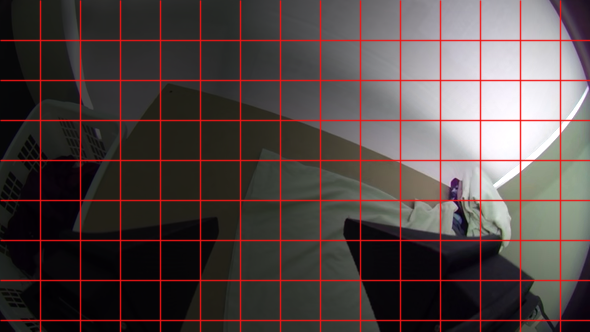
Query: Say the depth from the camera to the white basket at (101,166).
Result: 11.2 inches.
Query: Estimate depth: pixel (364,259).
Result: 3.3 inches.
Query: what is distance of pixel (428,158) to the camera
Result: 24.1 inches.
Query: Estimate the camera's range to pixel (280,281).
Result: 11.4 inches.
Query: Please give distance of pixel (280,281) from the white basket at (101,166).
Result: 14.5 inches.
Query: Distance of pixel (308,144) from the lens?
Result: 18.0 inches.
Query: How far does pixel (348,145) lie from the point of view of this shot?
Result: 19.8 inches.
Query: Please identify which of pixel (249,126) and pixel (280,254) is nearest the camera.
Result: Pixel (280,254).
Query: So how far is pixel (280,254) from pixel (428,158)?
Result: 24.4 inches.
